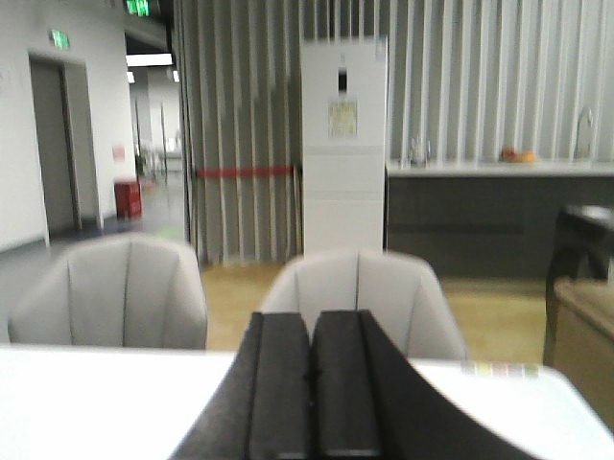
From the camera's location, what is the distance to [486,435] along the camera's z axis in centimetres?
7.4

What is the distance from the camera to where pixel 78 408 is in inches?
30.69

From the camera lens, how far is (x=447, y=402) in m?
0.082

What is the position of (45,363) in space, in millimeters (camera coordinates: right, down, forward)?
(-502, 282, 927)

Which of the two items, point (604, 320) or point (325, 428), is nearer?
point (325, 428)

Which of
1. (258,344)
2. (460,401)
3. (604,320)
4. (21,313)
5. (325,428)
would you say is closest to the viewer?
(325,428)

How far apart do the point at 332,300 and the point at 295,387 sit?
3.381 ft

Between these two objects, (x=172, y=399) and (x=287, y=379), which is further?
(x=172, y=399)

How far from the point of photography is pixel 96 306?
49.58 inches

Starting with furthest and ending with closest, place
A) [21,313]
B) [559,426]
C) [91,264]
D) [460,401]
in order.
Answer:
[91,264] > [21,313] > [460,401] > [559,426]

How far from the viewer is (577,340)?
151.2cm

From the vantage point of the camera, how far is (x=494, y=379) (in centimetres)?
85.7

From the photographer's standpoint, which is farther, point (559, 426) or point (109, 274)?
point (109, 274)

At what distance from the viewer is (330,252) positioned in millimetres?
1157

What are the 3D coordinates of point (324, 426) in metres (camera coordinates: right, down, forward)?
(0.004, 0.035, 0.081)

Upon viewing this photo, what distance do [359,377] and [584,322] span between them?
1651 millimetres

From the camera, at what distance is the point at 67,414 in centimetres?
76.5

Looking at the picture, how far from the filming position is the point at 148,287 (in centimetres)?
125.9

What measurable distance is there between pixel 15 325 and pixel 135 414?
0.581 m

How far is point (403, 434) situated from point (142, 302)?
4.199 ft

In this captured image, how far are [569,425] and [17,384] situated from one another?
3.034ft

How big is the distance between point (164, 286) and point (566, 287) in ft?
4.322

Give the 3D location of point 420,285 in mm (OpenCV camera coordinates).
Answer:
(257, 146, 1042)
